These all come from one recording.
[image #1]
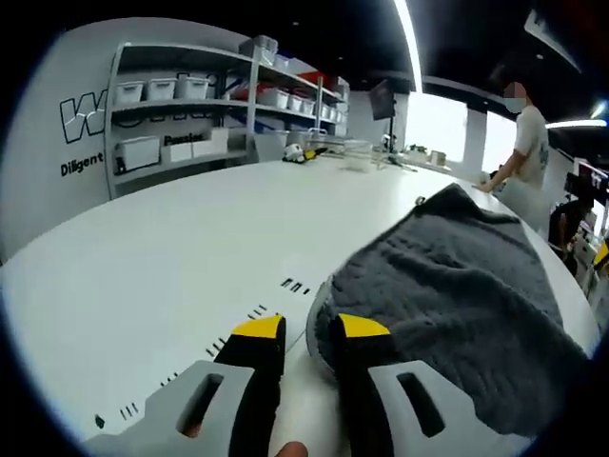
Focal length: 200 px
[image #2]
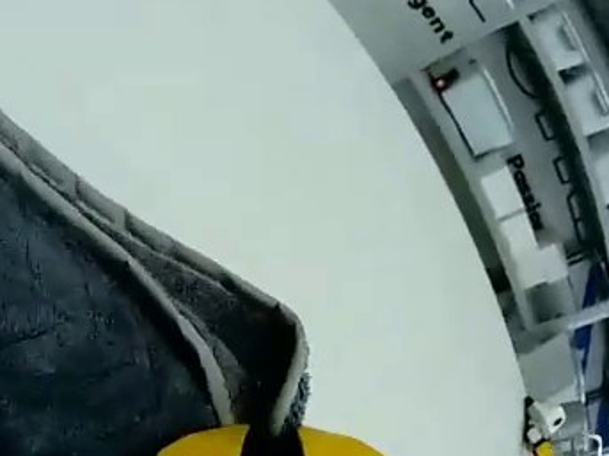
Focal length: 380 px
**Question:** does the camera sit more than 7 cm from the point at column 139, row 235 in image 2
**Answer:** yes

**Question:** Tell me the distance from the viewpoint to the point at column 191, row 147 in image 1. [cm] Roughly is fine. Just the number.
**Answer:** 155

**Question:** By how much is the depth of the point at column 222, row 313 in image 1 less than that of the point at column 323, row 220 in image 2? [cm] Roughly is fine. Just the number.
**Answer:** 8

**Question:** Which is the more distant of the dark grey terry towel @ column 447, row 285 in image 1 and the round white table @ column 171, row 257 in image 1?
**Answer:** round white table

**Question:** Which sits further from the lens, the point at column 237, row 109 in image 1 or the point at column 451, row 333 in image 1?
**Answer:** point at column 237, row 109 in image 1

